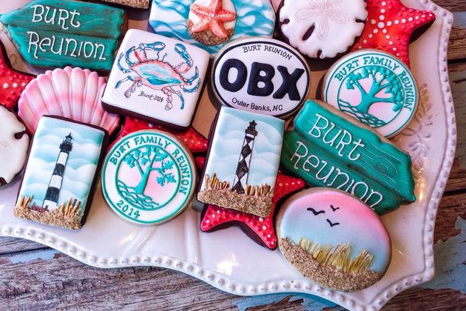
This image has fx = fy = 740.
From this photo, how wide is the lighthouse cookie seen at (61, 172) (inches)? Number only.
2.1

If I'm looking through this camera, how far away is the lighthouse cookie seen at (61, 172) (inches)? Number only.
22.5

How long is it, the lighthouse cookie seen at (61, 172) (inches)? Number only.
3.2

